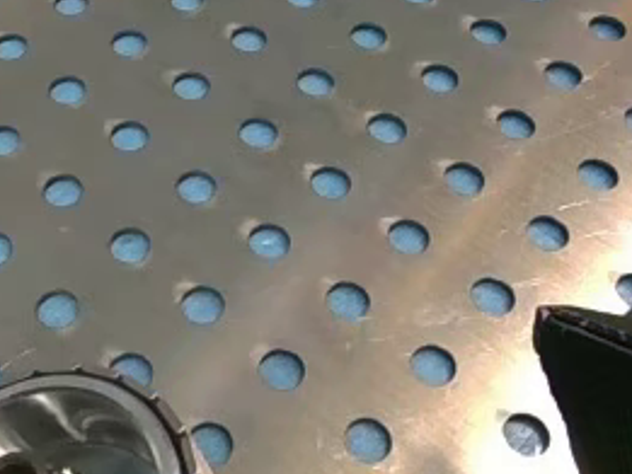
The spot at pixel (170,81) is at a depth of 7.2 inches.
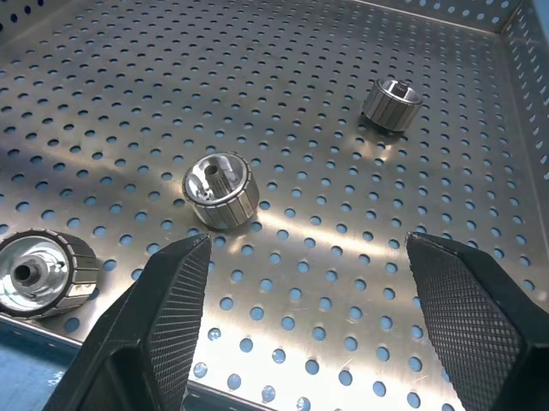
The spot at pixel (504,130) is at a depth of 11.3 inches.
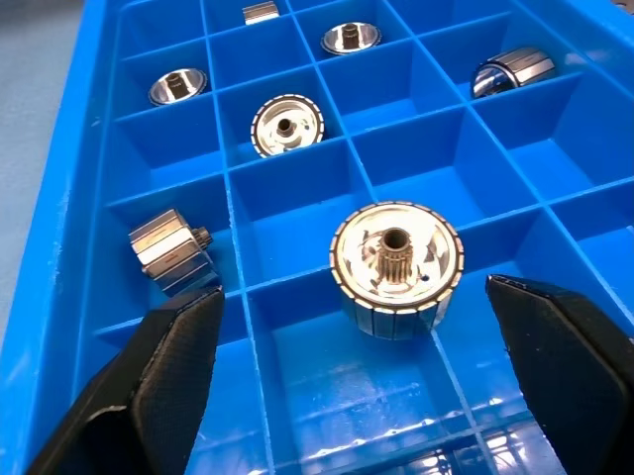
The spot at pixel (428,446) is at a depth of 4.3 inches.
